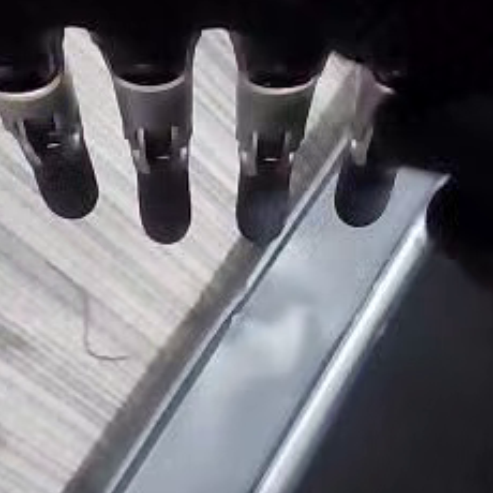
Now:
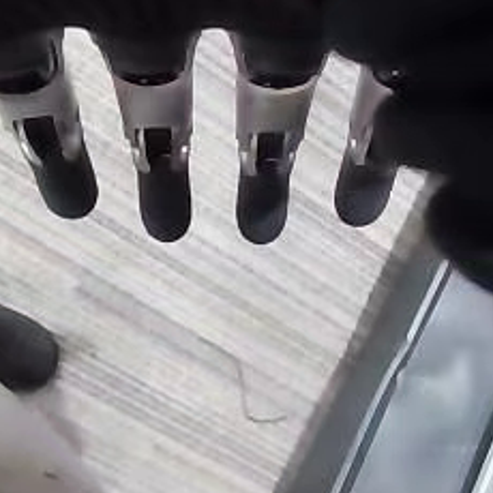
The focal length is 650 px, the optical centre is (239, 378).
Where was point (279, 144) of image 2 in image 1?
on the gripper
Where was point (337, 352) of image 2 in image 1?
[189, 302]
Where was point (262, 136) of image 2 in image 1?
on the gripper
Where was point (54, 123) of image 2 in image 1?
on the gripper
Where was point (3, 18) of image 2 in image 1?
on the gripper
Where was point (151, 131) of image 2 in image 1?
on the gripper
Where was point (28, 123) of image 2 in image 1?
on the gripper
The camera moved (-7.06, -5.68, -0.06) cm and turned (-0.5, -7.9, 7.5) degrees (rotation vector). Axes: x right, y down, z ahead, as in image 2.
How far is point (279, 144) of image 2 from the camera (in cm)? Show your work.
Match in image 1: it moves with the camera, so can't triangulate
Estimated depth ≈ 15.6 cm
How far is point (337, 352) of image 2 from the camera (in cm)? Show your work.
Match in image 1: (189, 302)
Lens distortion: small
Without the rotation = (189, 302) rotated by (0.5, 7.9, -7.5) degrees = (269, 298)
Disparity in x = 269 - 337 = -68 px
Pixels from centre = 269 - 239 = 30 px
Depth = (focal length · move right - pixels from centre · move ahead) / disparity = (650 · (-7.06) - 30 · (-0.06)) / (-68) = (-4589 - (-1.8)) / (-68) = -4587.2 / (-68) = 67.5 cm
